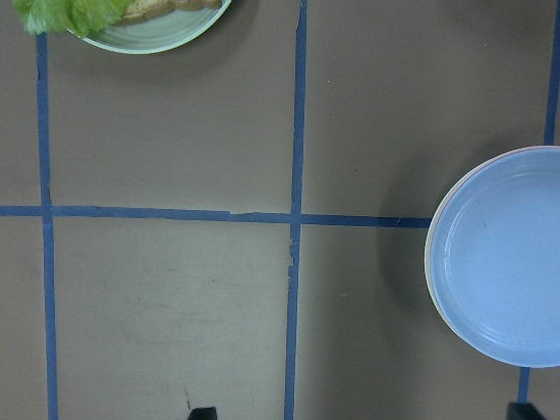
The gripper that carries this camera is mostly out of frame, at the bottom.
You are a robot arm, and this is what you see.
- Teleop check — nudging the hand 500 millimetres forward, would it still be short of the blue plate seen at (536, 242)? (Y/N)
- N
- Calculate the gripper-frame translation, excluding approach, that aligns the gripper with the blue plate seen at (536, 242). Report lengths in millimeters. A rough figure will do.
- 193 millimetres right; 28 millimetres up
